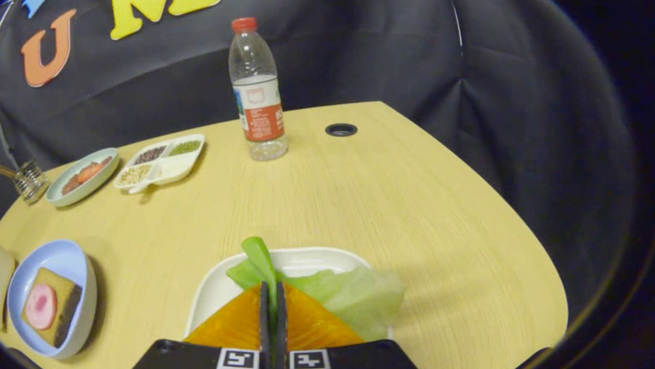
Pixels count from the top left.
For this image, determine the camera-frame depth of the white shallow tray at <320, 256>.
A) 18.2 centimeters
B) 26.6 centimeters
A) 18.2 centimeters
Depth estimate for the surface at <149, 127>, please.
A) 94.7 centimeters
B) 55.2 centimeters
B) 55.2 centimeters
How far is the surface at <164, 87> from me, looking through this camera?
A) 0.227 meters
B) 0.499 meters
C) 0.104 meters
B) 0.499 meters
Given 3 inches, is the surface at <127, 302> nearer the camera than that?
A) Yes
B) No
B) No
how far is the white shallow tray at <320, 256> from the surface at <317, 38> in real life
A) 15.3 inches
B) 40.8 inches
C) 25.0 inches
C) 25.0 inches
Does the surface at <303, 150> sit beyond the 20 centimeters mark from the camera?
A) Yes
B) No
A) Yes
